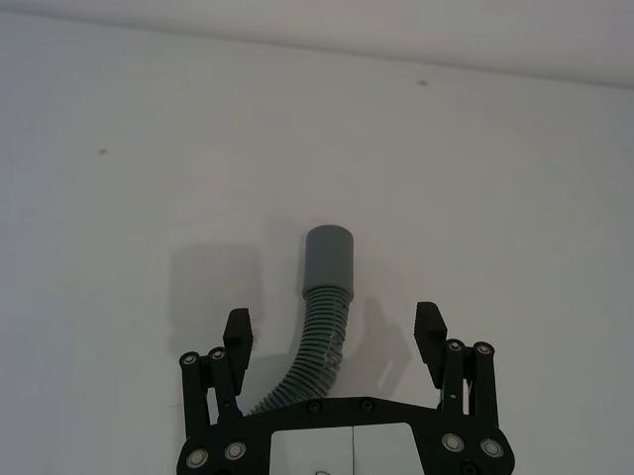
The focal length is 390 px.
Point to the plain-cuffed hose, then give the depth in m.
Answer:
(327,258), 0.213 m

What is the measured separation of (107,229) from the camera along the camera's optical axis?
24.6 centimetres

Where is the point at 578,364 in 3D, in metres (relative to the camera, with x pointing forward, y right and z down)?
(0.224, 0.151, 0.074)

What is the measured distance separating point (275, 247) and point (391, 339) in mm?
90

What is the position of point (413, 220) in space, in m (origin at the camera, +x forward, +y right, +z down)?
(0.273, 0.066, -0.012)

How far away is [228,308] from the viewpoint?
0.726ft

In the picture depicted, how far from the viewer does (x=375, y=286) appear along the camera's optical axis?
239 millimetres

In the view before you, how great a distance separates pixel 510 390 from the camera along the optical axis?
0.690 feet

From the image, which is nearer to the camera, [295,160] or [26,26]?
[295,160]

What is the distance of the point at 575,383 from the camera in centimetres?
21.7

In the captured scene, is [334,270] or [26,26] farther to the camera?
[26,26]

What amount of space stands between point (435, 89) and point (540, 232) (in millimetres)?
168

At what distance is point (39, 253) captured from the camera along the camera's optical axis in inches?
9.17

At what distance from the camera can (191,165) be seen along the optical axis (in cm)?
28.1

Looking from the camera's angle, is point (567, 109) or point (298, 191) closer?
point (298, 191)

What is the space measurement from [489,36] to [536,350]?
324 millimetres

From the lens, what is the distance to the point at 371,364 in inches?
8.24

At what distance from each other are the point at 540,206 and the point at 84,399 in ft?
1.057
